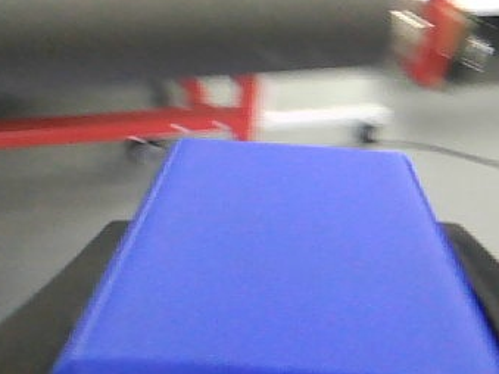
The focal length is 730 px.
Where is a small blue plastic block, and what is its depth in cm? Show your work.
Pixel: (283, 320)
Edge pixels: (90, 305), (476, 305)
Apparent span = 476 − 90 = 386 px
Actual span ≈ 4.7 cm
Depth = focal length × actual span / apparent span = 730 × 4.7 / 386 = 8.9 cm
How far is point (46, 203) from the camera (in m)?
1.371
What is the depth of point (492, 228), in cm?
145.4
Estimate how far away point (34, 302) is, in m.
0.094
